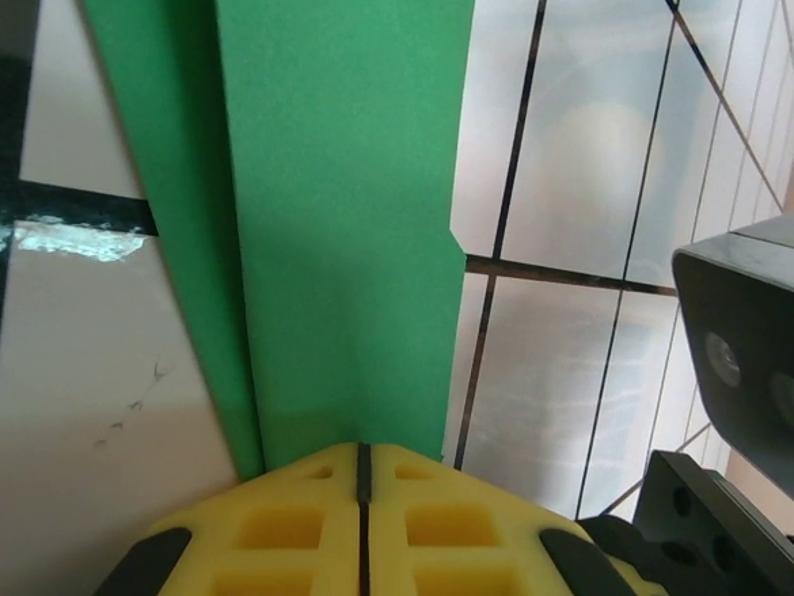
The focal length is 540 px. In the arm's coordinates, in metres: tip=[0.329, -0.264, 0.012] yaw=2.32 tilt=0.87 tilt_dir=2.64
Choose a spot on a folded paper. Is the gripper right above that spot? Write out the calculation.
Folded paper: pixel (333, 189)
Going straight down, the gripper lands at: (345, 459)
Gap right in the image ≈ -0.008 m
Gap up in the image ≈ 0.049 m
Image right, in the arm's axes = (cos(yaw), sin(yaw)) = (cos(2.32), sin(2.32)) = (-0.681, 0.732)
Image up, in the arm's axes = (-sin(yaw), cos(yaw)) = (-0.732, -0.681)
Move = gap right * image right + gap up * image up = -0.008 * (-0.681, 0.732) + 0.049 * (-0.732, -0.681) = (-0.030, -0.039) m
Goal = tip + move = (0.329, -0.264) + (-0.030, -0.039) = (0.299, -0.303) m
Distance to move = sqrt((-0.030)^2 + (-0.039)^2) = 0.049 m
Lined up (within 0.02 m)? 0.049 >= 0.02, so no
